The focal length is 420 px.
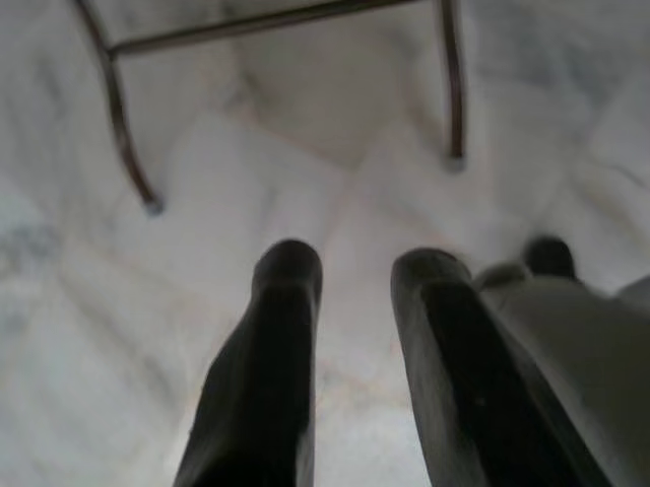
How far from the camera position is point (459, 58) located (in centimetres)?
49.5

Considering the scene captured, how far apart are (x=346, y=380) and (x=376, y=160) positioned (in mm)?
332

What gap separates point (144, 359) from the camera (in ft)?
2.156

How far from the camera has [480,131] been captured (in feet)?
1.936

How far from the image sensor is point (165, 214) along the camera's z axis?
64.4cm

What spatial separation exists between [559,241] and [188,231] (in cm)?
54.6

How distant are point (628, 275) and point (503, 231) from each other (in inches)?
7.12

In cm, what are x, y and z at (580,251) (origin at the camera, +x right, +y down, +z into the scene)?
(35.7, 1.3, 58.0)

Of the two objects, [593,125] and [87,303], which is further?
[87,303]

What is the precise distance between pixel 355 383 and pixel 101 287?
1.411 ft

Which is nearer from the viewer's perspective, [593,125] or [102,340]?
[593,125]

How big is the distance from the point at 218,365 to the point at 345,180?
1.812 feet

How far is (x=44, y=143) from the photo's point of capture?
667mm

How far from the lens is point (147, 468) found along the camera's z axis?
0.666 metres

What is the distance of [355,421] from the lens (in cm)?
62.2

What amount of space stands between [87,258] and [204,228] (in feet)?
0.663

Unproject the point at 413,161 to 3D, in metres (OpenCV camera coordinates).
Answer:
(0.126, -0.117, 0.604)

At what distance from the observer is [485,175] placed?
1.941ft

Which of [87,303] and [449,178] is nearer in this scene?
[449,178]

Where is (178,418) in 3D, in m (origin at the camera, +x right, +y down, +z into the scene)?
(-0.237, 0.281, 0.656)

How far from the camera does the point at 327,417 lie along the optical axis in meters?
0.627
